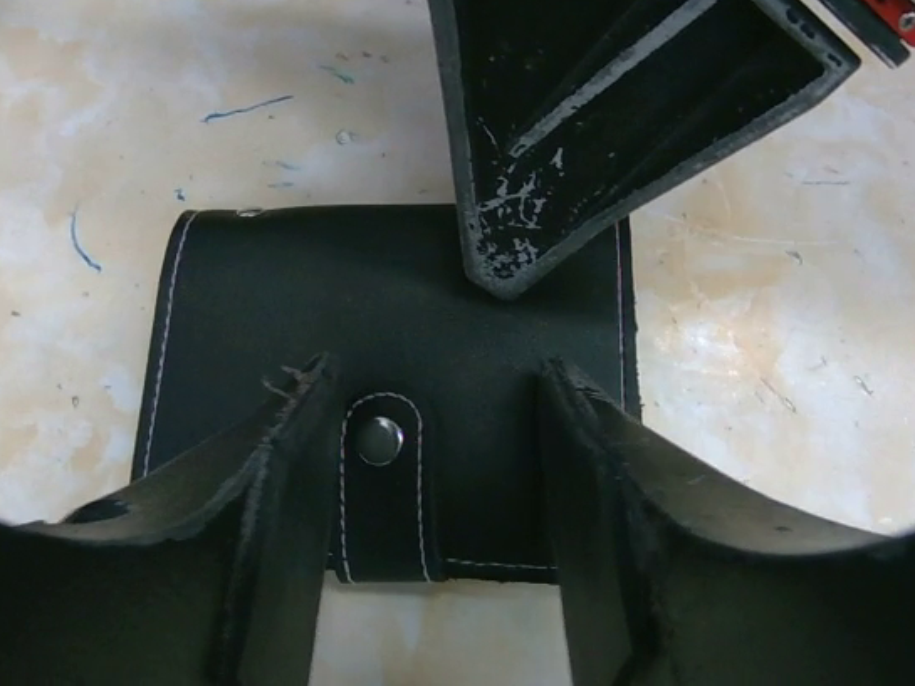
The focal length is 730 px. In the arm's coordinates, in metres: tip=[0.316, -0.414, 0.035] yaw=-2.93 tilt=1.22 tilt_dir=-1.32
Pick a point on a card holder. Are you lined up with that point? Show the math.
Card holder: at (254, 317)
Where the gripper would land if lowered vertically: (439, 377)
Error right in the image ≈ -0.039 m
Error up in the image ≈ 0.013 m
Image right, in the arm's axes = (cos(yaw), sin(yaw)) = (cos(-2.93), sin(-2.93)) = (-0.978, -0.210)
Image up, in the arm's axes = (-sin(yaw), cos(yaw)) = (0.210, -0.978)
Move = error right · image right + error up · image up = -0.039 · (-0.978, -0.210) + 0.013 · (0.210, -0.978) = (0.041, -0.005) m
New position = tip + move = (0.316, -0.414) + (0.041, -0.005) = (0.357, -0.419) m
Length of the move = √(0.041² + (-0.005)²) = 0.041 m
Lined up (within 0.02 m)? 0.041 ≥ 0.02, so no
